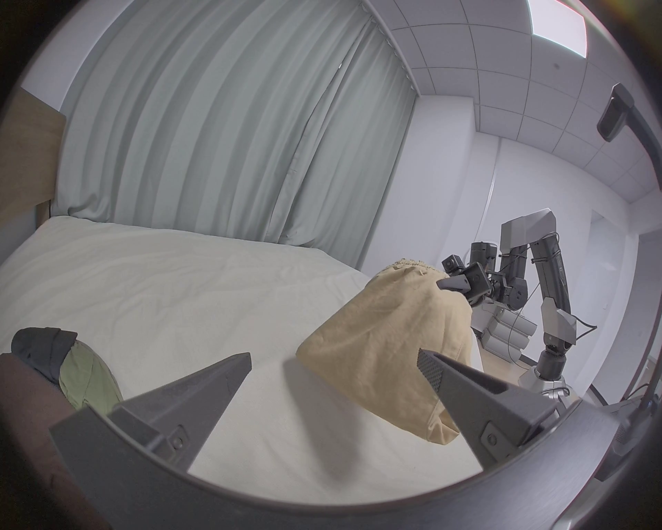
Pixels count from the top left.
From the camera's viewpoint, the closer of the surface at (255, 316) and the surface at (388, 186) is the surface at (255, 316).
The real-world distance between the surface at (388, 186) and the surface at (377, 172) is approximately 0.336 meters.
The straight-line distance between the surface at (324, 105) and the surface at (267, 260) is 1.186 meters.
Between the surface at (283, 229) and the surface at (249, 288), the lens is nearest to the surface at (249, 288).
Of the surface at (377, 172) and the surface at (267, 260), the camera is closer to the surface at (267, 260).
From the surface at (255, 316) to the surface at (249, 288) it is 0.147 meters.
The distance from the camera to the surface at (324, 105) is 1.037 meters.
